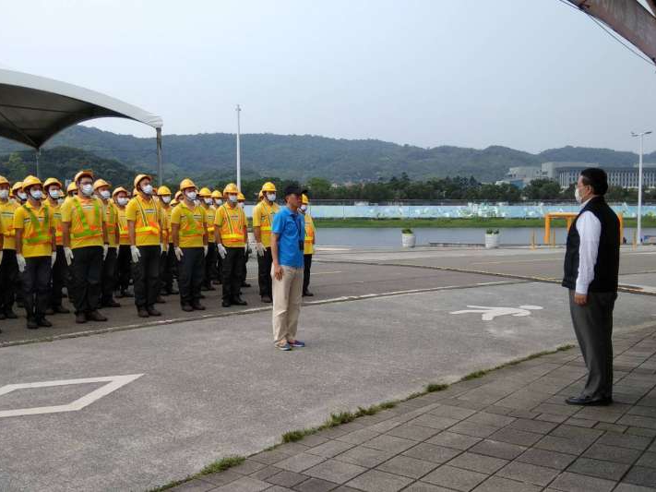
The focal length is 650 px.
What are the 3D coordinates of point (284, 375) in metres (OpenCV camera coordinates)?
(-0.45, 1.33, 6.67)

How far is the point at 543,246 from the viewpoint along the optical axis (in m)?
40.0

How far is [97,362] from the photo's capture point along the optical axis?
23.4 ft

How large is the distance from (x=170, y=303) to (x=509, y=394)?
25.1 feet

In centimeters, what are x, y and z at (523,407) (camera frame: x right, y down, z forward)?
(167, 138, 557)

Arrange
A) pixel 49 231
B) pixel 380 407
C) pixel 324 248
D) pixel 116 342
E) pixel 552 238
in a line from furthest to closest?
1. pixel 552 238
2. pixel 324 248
3. pixel 49 231
4. pixel 116 342
5. pixel 380 407

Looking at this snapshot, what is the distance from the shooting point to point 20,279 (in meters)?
11.1

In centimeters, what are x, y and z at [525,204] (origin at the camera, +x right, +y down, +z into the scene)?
(1856, -391, 6129)

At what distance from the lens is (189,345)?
8024 millimetres

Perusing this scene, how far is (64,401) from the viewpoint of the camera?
5.69 meters

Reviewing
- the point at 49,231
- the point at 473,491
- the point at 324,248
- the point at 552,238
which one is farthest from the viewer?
the point at 552,238

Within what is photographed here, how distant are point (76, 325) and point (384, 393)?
561cm

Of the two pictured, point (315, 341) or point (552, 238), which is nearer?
point (315, 341)

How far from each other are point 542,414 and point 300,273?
3634 mm

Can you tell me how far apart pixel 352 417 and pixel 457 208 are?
53899 millimetres

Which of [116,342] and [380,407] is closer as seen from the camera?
[380,407]

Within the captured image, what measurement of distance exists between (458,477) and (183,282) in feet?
25.8

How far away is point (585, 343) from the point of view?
5789 mm

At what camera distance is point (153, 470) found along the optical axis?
4.23 metres

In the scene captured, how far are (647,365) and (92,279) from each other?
7734 mm

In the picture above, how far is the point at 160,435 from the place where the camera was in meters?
4.88

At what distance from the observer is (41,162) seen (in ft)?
65.3

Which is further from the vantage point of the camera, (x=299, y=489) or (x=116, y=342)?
(x=116, y=342)
